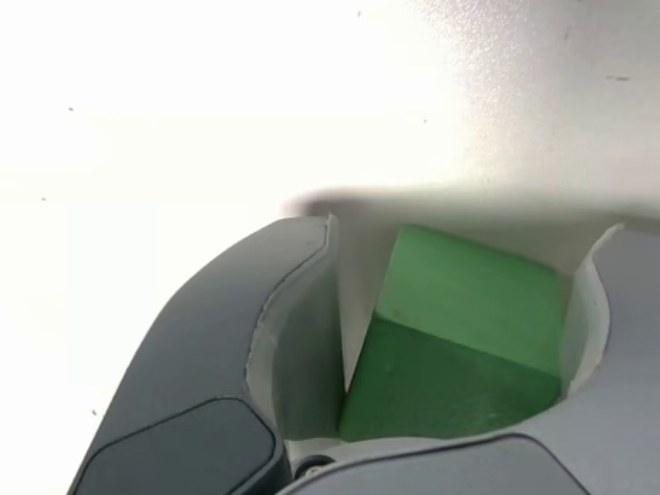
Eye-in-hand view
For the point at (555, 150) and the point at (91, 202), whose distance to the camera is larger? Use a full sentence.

When the point at (555, 150) and the point at (91, 202) are compared by camera distance, the farther is the point at (91, 202).

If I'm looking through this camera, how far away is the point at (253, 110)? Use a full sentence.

Judging by eye, the point at (253, 110) is 13.5cm from the camera.

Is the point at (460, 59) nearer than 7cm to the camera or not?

nope

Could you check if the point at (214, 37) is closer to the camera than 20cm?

yep

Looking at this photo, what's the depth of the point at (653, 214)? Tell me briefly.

The point at (653, 214) sits 12.4cm from the camera.

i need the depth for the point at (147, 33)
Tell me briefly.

The camera is separated from the point at (147, 33) by 13.2cm.

